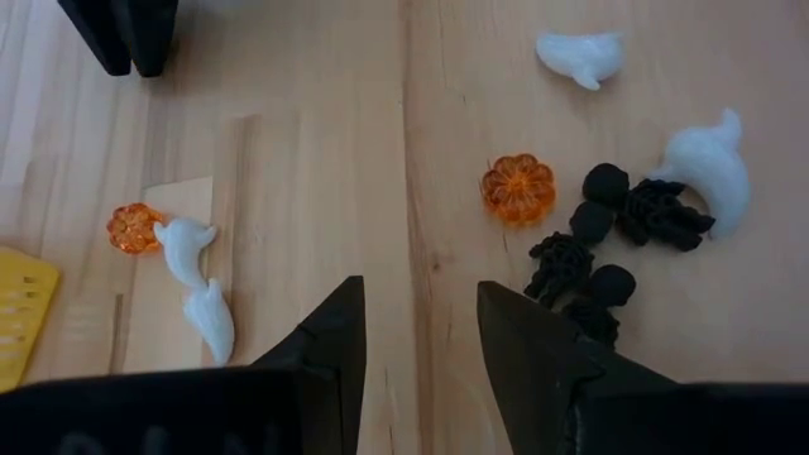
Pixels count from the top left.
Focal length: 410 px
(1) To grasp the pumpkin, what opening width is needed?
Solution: 2.2 cm
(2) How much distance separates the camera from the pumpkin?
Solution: 13.0 cm
